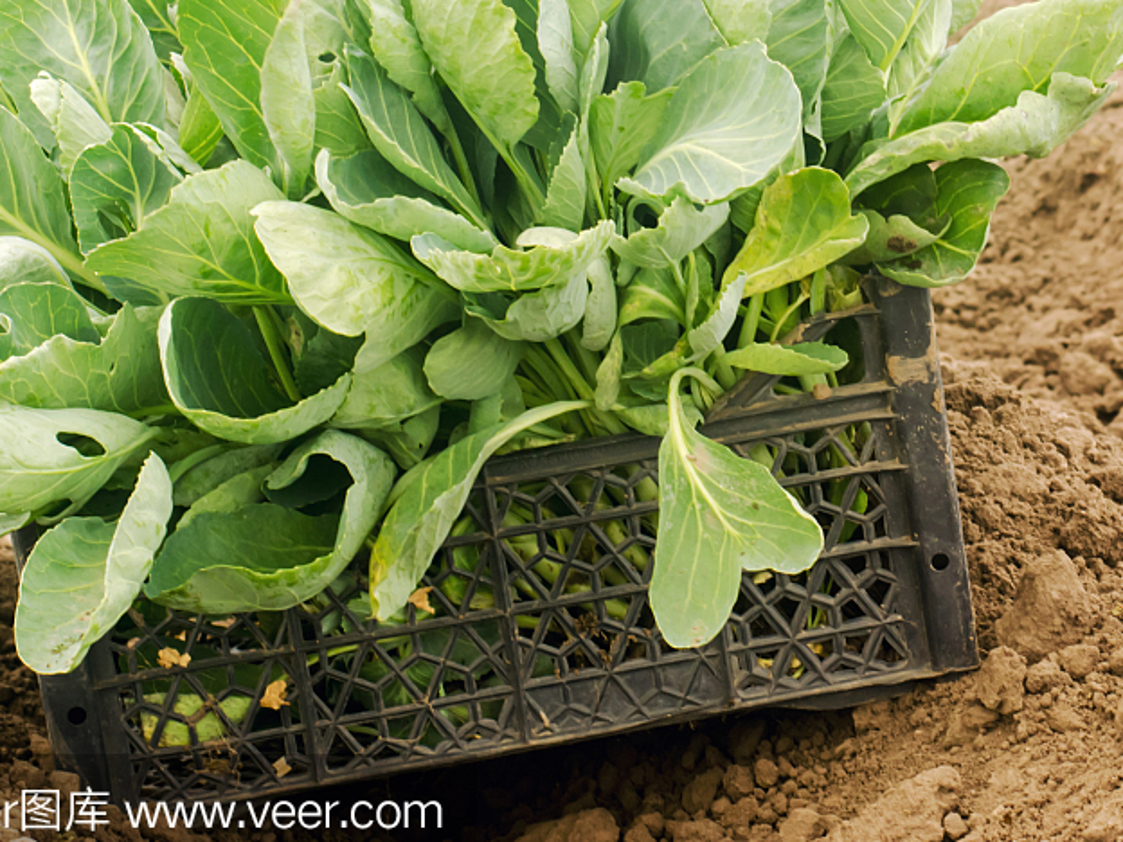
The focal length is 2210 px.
**Depth to the black plastic crate, please. Answer in cm. No need to be exact. Answer in JSON.**
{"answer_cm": 96}

**what depth is pixel x=461, y=369 at
Answer in cm. No need to be exact. Answer in JSON.**
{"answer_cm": 90}

**is pixel x=753, y=522 closer than 40 centimetres to the camera
Answer in JSON.**
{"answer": false}

**Pixel x=763, y=643 is how far from the camera? Answer in cm. No need to be exact. Answer in JSON.**
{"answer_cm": 97}

**distance camera pixel x=963, y=206
Answer in cm. No need to be exact. Answer in JSON.**
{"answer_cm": 95}

